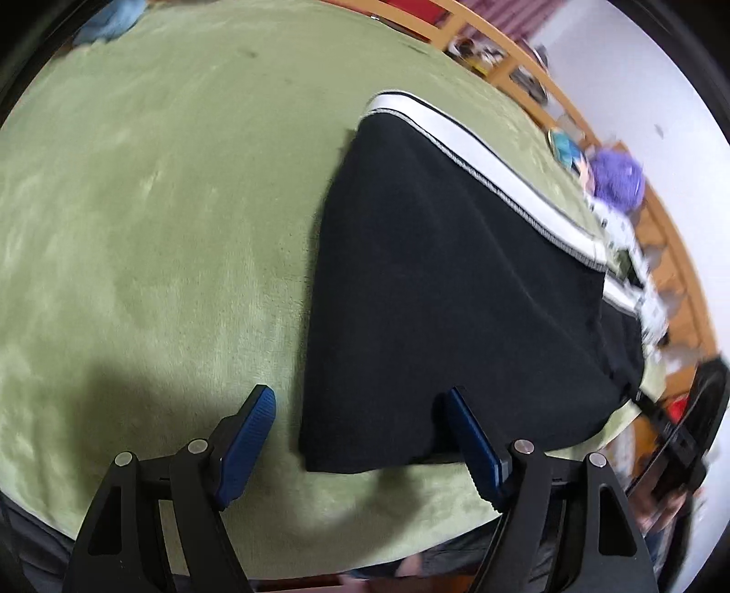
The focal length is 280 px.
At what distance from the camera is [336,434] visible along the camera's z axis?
0.339 feet

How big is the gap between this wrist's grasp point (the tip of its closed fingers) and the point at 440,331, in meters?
0.048

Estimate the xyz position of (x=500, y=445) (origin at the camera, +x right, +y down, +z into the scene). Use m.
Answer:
(0.042, 0.039, 0.070)

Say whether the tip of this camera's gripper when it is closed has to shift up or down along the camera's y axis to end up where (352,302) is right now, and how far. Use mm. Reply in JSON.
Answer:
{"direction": "up", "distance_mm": 41}

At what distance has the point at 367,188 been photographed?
14.1cm

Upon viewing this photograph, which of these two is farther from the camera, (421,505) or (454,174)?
(454,174)

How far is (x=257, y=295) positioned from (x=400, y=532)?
138mm

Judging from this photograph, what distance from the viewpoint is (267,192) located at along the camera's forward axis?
0.144 metres

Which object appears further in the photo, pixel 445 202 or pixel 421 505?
pixel 445 202

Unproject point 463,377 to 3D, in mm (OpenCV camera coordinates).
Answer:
(51, 30, 132)

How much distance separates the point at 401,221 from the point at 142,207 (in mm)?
142

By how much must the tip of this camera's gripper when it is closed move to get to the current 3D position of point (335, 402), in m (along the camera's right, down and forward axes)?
(-0.010, -0.001, -0.023)

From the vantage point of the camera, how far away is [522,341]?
0.517 ft

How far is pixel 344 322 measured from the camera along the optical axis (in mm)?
119

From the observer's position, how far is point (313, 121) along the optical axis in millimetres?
187

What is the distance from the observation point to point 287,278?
0.132 metres

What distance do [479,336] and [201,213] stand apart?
0.534 ft

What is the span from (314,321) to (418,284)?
0.054 metres

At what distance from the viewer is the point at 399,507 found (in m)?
0.116

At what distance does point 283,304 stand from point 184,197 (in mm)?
84

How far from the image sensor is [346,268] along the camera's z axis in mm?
128

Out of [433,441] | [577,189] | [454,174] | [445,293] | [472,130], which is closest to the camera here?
[433,441]

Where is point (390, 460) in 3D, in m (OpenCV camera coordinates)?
(0.013, 0.061, 0.107)

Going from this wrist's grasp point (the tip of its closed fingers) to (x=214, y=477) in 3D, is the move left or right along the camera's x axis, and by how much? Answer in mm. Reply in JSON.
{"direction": "left", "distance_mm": 40}

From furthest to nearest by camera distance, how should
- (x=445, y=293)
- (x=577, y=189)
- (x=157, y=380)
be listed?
1. (x=577, y=189)
2. (x=445, y=293)
3. (x=157, y=380)

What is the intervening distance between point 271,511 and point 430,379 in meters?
0.093

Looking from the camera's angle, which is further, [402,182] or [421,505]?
[402,182]
